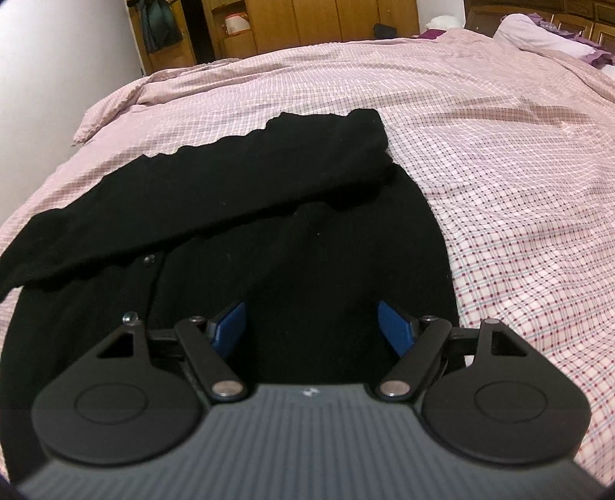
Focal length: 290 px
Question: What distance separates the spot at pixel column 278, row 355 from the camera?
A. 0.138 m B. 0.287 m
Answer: A

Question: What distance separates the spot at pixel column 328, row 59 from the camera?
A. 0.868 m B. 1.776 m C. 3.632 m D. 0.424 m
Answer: A

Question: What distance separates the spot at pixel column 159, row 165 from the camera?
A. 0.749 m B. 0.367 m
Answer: B

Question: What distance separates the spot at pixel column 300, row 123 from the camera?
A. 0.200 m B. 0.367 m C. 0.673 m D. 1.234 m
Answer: B

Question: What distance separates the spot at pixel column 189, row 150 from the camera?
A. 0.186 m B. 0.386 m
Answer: B

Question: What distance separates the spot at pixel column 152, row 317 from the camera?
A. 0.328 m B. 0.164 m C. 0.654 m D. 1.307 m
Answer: B

